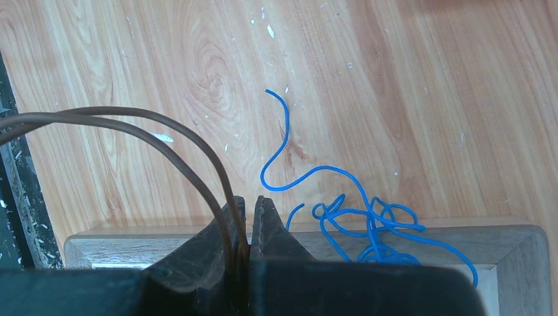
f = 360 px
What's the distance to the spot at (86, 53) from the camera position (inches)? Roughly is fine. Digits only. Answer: 10
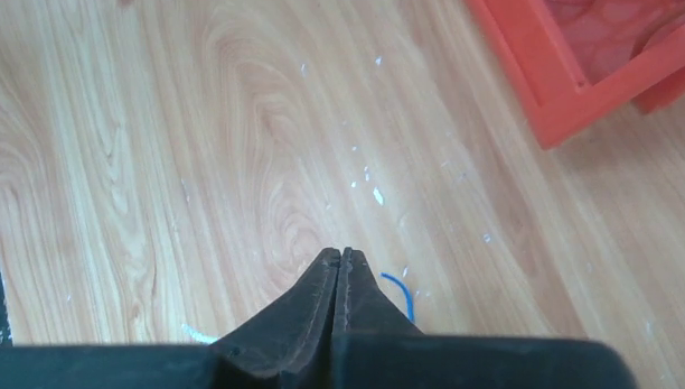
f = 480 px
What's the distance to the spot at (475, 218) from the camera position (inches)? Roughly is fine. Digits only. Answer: 9
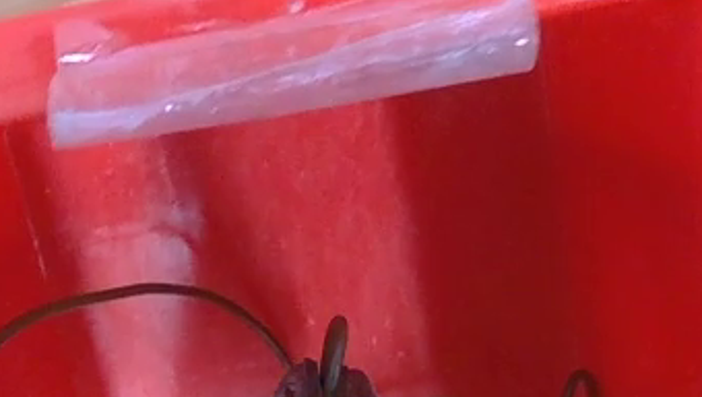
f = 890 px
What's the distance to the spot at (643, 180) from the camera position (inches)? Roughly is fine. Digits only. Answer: 5
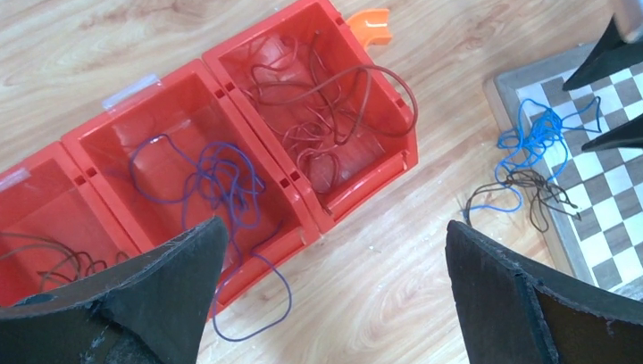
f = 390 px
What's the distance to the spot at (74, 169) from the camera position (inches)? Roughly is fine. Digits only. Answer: 11
